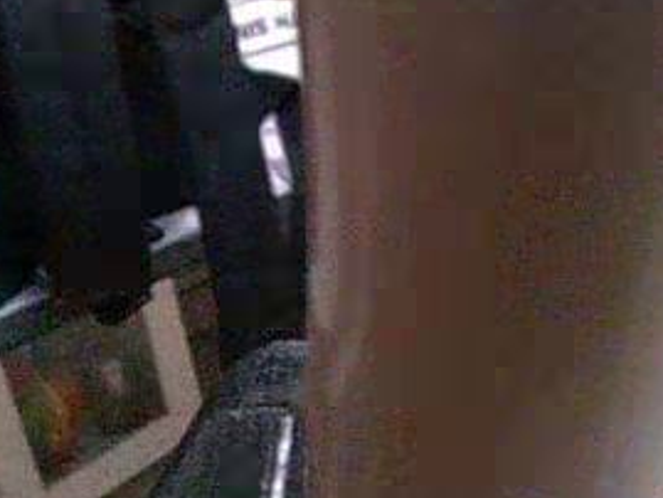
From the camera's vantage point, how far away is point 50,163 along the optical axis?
1.363 feet

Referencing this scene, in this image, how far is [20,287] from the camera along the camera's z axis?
0.476m

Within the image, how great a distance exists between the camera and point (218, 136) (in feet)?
1.482

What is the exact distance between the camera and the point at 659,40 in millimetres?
54

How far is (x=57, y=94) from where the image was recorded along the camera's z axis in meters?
0.411

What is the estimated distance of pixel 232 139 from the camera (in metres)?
0.456

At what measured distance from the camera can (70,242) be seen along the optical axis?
1.402 ft

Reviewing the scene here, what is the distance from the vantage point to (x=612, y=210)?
0.187ft

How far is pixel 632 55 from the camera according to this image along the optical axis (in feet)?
0.179
